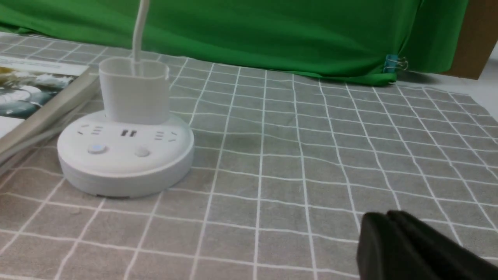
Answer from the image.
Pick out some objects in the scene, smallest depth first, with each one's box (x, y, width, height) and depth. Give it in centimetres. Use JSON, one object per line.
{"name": "white desk lamp base", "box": [58, 111, 136, 87], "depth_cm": 34.1}
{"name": "magazine", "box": [0, 56, 98, 98], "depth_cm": 40.6}
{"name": "green cloth", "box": [0, 0, 468, 85], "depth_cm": 68.3}
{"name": "teal binder clip", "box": [383, 54, 25, 19], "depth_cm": 68.9}
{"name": "brown cardboard box", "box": [442, 0, 56, 79], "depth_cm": 73.6}

